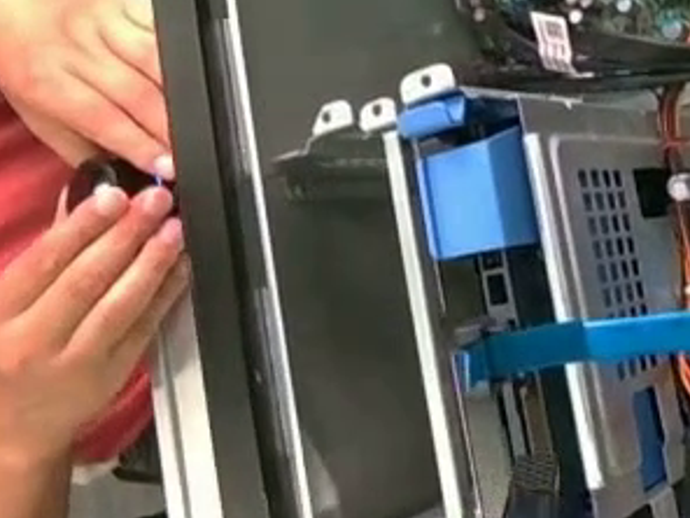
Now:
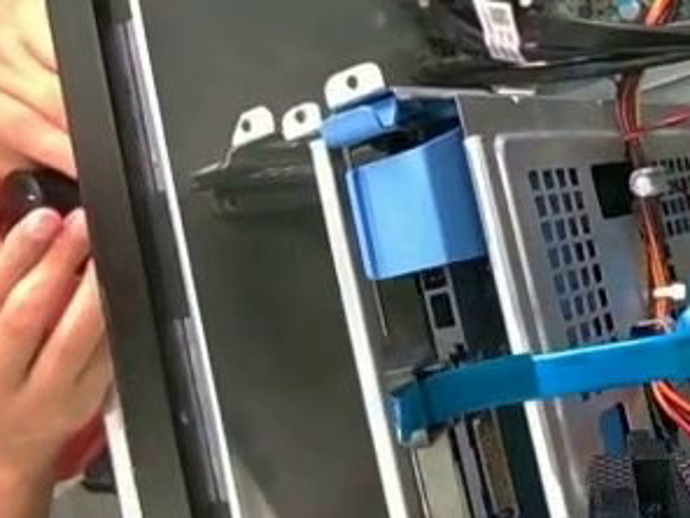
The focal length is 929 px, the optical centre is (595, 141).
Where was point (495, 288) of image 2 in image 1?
[545, 272]
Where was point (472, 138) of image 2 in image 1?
[530, 136]
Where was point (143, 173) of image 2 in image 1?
[232, 156]
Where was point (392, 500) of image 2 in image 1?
[443, 463]
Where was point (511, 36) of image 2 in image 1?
[564, 48]
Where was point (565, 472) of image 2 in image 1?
[601, 448]
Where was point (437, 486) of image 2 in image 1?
[483, 453]
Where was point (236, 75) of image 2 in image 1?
[313, 73]
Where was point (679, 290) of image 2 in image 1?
out of view
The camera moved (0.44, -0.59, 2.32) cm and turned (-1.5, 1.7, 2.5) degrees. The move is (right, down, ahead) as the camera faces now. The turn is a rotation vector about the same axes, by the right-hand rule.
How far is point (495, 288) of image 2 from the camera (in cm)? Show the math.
In image 1: (545, 272)
Lens distortion: small
With the camera's turn undone = (545, 272) rotated by (1.5, -1.7, -2.5) degrees = (523, 250)
Parallax in y = 250 - 288 = -38 px
Pixels from centre = 250 - 141 = 109 px
Depth = (focal length * move down - pixels from centre * move ahead) / parallax = (929 * (-0.59) - 109 * 2.32) / (-38) = (-548.11 - 252.88) / (-38) = -800.99 / (-38) = 21.1 cm
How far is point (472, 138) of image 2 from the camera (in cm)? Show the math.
In image 1: (530, 136)
Lens distortion: small
With the camera's turn undone = (530, 136) rotated by (1.5, -1.7, -2.5) degrees = (502, 115)
Parallax in x = 502 - 472 = 30 px
Pixels from centre = 502 - 595 = -93 px
Depth = (focal length * move right - pixels from centre * move ahead) / parallax = (929 * 0.44 - (-93) * 2.32) / 30 = (408.76 - (-215.76)) / 30 = 624.52 / 30 = 20.8 cm
